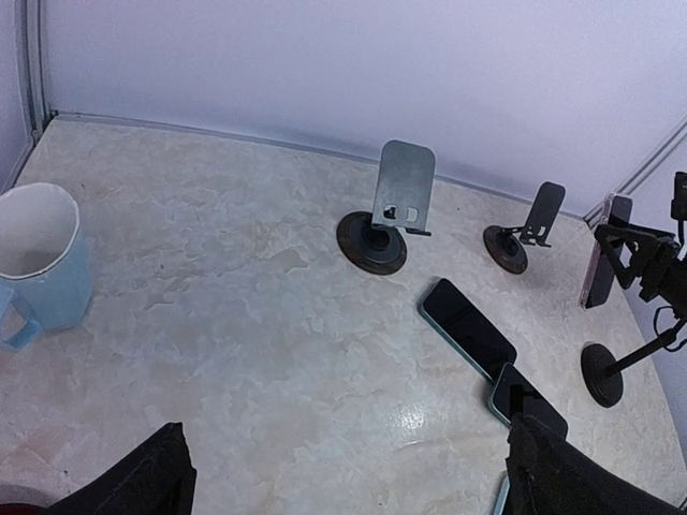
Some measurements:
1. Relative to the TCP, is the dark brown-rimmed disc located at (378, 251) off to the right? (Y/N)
Y
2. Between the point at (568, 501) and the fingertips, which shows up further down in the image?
The point at (568, 501)
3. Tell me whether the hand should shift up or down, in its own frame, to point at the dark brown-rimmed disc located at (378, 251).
Down
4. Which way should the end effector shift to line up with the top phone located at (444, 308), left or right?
Right
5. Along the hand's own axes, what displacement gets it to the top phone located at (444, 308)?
12.1 cm to the right, then 16.2 cm down, then 30.9 cm forward
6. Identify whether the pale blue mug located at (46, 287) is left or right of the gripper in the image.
Left
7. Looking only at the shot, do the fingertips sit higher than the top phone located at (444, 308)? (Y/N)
N
